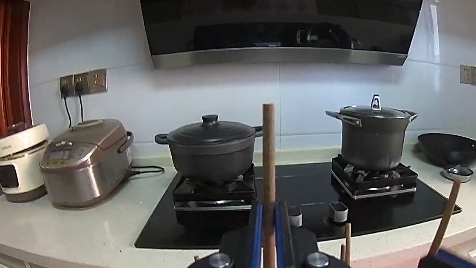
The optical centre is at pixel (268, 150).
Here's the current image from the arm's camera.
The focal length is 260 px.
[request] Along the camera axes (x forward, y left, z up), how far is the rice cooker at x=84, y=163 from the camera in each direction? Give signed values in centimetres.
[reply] 58.5, 50.1, -5.0
